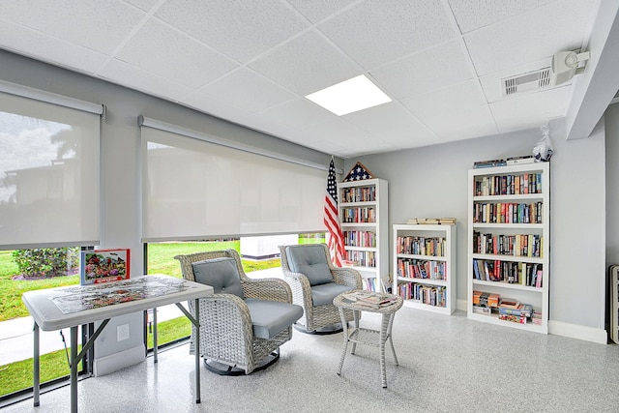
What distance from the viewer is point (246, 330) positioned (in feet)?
7.72

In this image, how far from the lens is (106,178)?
2.54 metres

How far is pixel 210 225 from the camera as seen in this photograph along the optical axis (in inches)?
129

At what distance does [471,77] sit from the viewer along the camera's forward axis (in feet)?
7.70

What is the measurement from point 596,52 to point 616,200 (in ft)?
8.45

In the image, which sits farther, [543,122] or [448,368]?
[543,122]

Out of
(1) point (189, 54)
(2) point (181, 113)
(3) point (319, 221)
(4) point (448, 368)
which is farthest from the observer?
(3) point (319, 221)

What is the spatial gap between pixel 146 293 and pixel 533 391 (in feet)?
9.65

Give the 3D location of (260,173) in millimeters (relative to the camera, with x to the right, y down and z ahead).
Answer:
(-647, -436, 3877)

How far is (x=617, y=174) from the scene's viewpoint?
3.31m

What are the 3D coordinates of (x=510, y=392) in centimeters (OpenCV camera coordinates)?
(153, 141, 223)

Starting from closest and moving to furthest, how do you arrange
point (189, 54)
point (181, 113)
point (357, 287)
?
point (189, 54) < point (181, 113) < point (357, 287)

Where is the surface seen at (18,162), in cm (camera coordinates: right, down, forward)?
(-210, -31, 211)

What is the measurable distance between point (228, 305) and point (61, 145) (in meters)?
1.83

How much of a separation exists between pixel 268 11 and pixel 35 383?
2865 mm

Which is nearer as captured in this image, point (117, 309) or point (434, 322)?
point (117, 309)

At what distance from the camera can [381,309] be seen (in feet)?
7.69

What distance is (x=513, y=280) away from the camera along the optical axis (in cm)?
365

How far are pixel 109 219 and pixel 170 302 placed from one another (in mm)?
1172

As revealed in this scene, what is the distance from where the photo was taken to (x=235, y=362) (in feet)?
7.93

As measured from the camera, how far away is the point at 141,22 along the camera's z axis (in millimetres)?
1725

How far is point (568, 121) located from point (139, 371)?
4.83 meters

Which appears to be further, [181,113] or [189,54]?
[181,113]
